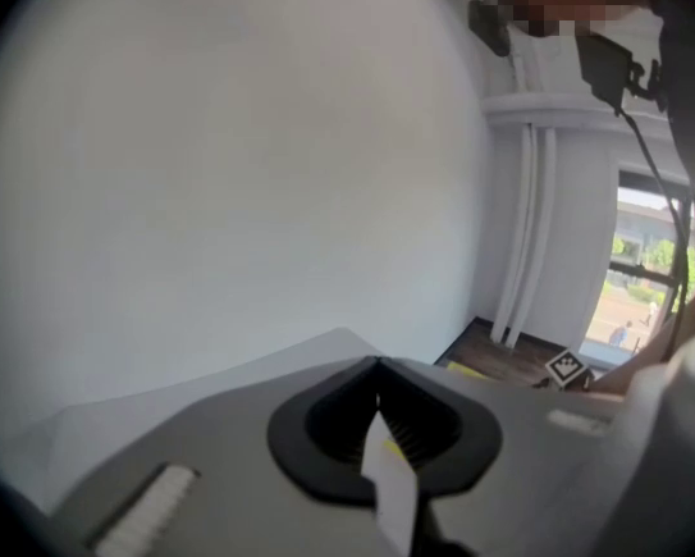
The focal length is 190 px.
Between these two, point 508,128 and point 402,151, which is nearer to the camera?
point 402,151

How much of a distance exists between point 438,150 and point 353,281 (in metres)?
0.634

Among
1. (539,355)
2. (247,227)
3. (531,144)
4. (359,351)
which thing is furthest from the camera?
(539,355)

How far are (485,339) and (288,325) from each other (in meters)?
1.634

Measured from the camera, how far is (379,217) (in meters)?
0.544

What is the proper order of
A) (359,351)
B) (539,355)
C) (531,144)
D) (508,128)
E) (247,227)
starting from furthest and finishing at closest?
(539,355)
(508,128)
(531,144)
(359,351)
(247,227)

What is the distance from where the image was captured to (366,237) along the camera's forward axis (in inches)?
21.20

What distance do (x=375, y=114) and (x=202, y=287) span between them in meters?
0.585

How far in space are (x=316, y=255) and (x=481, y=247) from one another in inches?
52.10

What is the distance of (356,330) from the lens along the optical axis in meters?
0.621

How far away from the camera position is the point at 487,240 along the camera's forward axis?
4.214ft

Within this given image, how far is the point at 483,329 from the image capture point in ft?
4.774

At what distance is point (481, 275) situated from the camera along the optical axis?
1395mm

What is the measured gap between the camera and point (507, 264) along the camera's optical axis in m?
1.310

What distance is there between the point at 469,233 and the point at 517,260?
52.5 cm

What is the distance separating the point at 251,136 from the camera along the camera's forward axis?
0.294 m

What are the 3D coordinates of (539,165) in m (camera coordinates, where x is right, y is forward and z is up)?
(1.355, 0.853, 0.814)

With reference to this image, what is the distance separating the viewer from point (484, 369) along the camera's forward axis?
113.6 cm

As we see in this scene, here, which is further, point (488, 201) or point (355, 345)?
point (488, 201)

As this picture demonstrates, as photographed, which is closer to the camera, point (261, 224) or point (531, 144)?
point (261, 224)

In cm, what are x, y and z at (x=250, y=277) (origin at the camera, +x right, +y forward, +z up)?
(-19.8, 37.9, 0.2)

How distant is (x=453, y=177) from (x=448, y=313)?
78.3 cm

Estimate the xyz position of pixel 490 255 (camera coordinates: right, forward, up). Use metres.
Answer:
(1.225, 1.382, 0.192)
